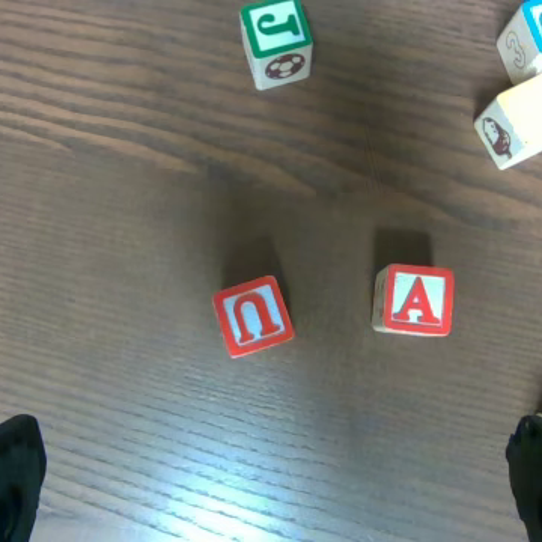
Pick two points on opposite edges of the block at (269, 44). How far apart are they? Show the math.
Physical size: about 3.2 cm
Edge pixels: (246, 50), (310, 34)
Size in the image = sqrt((310 - 246)^2 + (50 - 34)^2) = 66 px
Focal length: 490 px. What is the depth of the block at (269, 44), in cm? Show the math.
Distance = focal length * physical size / size in the image = 490 * 3.2 / 66 = 23.8 cm
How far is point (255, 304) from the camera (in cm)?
21.8
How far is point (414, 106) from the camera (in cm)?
26.2
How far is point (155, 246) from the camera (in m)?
0.254
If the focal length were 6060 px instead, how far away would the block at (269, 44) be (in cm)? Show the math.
Distance = focal length * physical size / size in the image = 6060 * 3.2 / 66 = 293.8 cm
